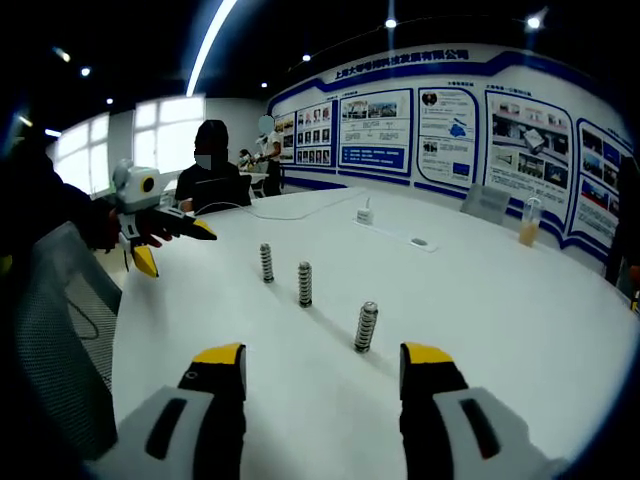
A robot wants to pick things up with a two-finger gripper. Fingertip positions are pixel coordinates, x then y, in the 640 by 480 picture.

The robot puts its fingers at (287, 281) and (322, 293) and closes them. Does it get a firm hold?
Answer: Yes

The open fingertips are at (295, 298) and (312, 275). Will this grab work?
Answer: Yes

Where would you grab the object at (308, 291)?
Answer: [[290, 285], [320, 285]]

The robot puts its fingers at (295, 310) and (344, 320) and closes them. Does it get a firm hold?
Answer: No

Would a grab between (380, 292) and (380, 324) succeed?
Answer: No

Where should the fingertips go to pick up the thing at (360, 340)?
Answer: [[339, 325], [391, 331]]

